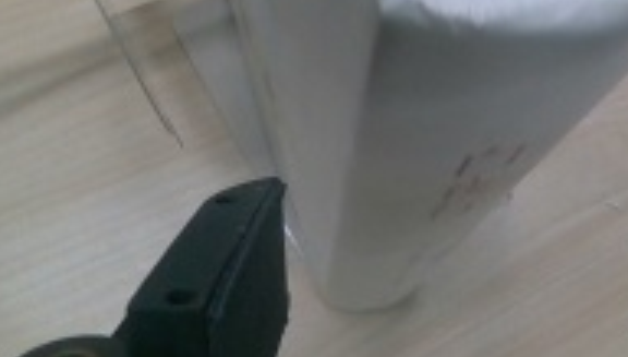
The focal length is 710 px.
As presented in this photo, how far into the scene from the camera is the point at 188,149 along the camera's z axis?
280 mm

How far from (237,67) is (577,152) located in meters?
0.144

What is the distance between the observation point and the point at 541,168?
0.928 feet

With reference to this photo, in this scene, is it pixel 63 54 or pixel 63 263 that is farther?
pixel 63 54

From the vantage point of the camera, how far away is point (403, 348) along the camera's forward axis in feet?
0.850

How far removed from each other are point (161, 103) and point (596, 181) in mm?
178

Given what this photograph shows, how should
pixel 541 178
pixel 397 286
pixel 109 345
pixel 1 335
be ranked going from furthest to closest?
pixel 541 178 → pixel 1 335 → pixel 397 286 → pixel 109 345

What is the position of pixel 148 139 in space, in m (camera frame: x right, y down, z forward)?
(-0.062, -0.015, 0.280)

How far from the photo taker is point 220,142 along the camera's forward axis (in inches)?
11.08

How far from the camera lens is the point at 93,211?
0.271 m

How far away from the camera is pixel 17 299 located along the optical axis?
261 mm

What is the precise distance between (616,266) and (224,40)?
0.599 ft

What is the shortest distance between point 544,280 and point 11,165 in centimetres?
20.6

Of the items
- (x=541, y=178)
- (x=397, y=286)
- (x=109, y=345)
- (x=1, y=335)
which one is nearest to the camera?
(x=109, y=345)

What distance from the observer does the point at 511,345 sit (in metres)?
0.261

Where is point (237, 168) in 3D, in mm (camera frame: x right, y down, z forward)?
(-29, -4, 279)

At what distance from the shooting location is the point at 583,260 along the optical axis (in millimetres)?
272

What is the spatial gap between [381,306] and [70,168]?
0.415 ft

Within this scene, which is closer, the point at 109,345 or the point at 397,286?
the point at 109,345

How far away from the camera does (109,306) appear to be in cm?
26.1

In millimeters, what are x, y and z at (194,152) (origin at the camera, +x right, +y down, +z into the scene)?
(-45, -10, 280)

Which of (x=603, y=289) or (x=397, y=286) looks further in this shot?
(x=603, y=289)

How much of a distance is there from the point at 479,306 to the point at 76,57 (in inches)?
7.25
